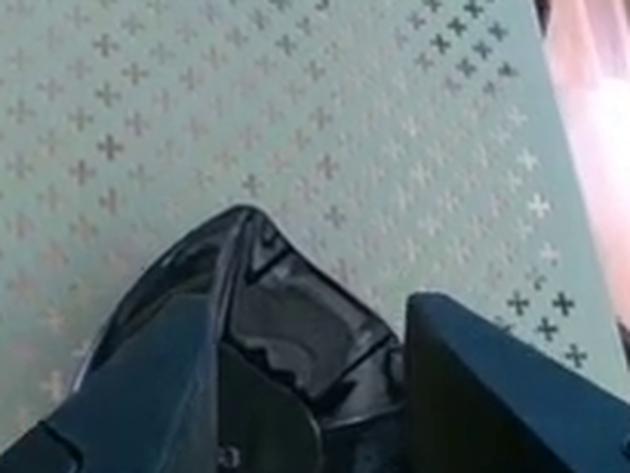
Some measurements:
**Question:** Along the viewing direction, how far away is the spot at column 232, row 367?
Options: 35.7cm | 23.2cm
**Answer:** 23.2cm

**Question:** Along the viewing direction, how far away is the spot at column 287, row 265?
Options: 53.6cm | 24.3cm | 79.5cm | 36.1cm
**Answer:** 24.3cm

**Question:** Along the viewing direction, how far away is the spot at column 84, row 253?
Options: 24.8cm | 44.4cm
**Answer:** 24.8cm

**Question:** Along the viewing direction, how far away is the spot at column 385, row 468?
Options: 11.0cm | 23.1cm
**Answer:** 23.1cm

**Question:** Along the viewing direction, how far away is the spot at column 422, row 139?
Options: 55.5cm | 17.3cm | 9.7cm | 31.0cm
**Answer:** 31.0cm

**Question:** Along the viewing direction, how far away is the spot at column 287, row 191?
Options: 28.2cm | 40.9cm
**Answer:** 28.2cm

